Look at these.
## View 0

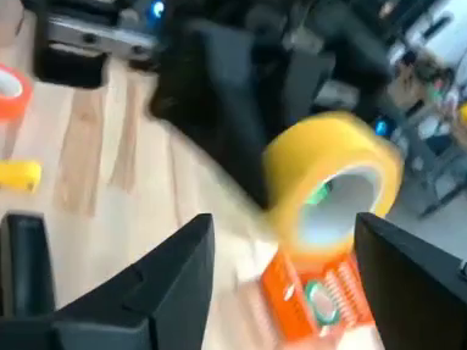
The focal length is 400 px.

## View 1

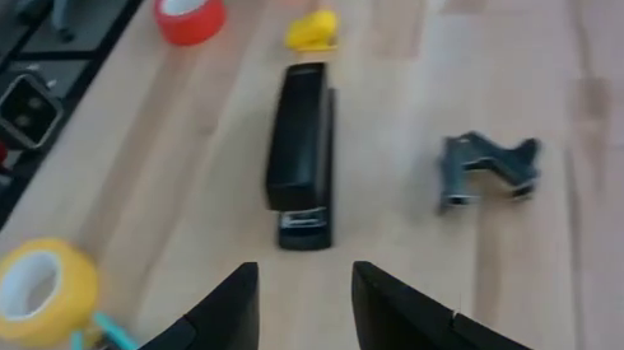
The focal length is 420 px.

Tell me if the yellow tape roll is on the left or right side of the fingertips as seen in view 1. left
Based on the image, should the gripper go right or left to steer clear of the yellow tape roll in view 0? left
